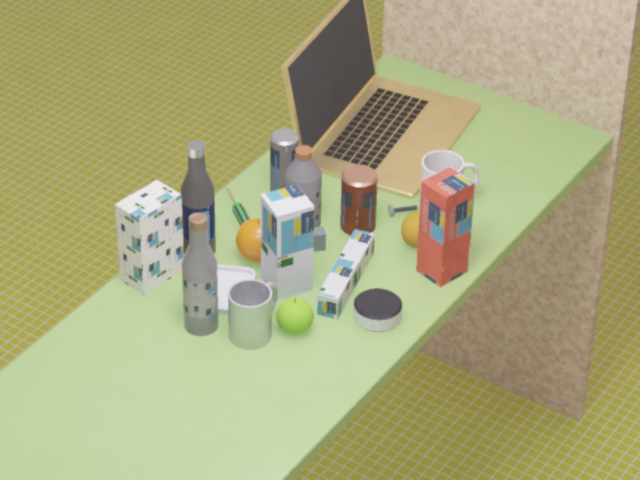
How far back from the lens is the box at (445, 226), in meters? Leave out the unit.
3.21
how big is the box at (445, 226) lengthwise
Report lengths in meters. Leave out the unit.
0.22
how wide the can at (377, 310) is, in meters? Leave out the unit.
0.08
